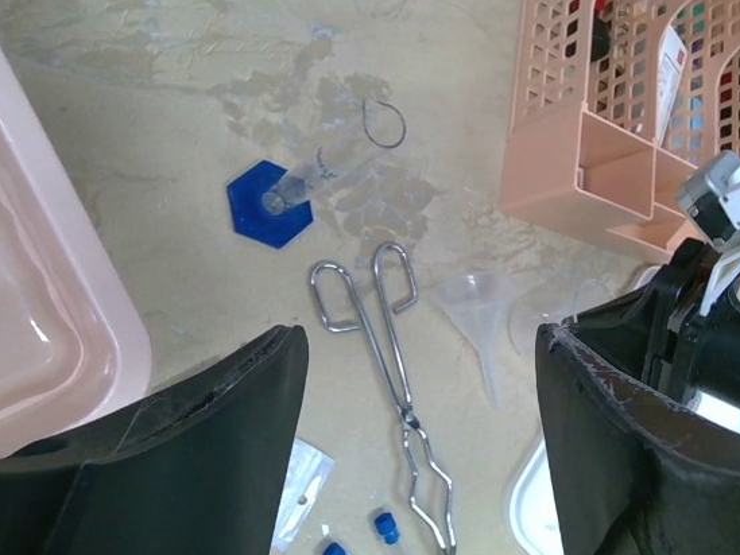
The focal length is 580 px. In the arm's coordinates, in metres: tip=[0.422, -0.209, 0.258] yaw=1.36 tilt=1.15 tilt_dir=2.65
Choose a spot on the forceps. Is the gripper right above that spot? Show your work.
Forceps: pixel (409, 419)
Going straight down, the gripper lands at: (221, 359)
Offset right in the image ≈ 0.128 m
Offset up in the image ≈ -0.037 m
Image right, in the arm's axes = (cos(yaw), sin(yaw)) = (cos(1.36), sin(1.36)) = (0.209, 0.978)
Image up, in the arm's axes = (-sin(yaw), cos(yaw)) = (-0.978, 0.209)
Move = offset right × image right + offset up × image up = 0.128 × (0.209, 0.978) + (-0.037) × (-0.978, 0.209) = (0.063, 0.117) m
New position = tip + move = (0.422, -0.209) + (0.063, 0.117) = (0.485, -0.092) m
Distance to move = √(0.063² + 0.117²) = 0.133 m
Lined up (within 0.02 m)? 0.133 ≥ 0.02, so no
